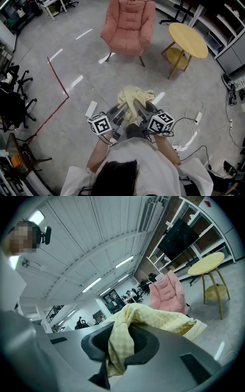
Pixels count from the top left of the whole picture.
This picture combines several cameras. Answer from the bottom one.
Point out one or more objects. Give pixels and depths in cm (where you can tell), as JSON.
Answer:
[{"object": "armchair", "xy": [169, 293], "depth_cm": 97.8}, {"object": "cloth", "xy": [119, 344]}]

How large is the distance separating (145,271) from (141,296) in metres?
2.190

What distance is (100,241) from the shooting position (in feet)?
4.888

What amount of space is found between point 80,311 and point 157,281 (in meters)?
5.836

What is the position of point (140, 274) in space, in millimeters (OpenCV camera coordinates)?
(1910, -1879, 5588)

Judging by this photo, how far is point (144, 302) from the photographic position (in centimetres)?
364.3

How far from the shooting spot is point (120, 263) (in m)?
2.865

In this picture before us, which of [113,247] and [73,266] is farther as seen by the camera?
[113,247]

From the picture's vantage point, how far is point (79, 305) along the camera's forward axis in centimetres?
442.9

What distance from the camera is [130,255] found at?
3.328m

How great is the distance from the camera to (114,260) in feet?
9.749

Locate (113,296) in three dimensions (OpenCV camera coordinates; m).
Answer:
(-0.800, 0.396, 5.428)

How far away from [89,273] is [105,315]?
11.142ft

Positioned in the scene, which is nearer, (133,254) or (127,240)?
(127,240)

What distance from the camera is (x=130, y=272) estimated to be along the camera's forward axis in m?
5.289

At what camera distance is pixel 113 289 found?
18.194 feet

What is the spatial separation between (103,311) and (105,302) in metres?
1.068

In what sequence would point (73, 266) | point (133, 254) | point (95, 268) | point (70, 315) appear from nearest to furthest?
point (73, 266) < point (95, 268) < point (133, 254) < point (70, 315)
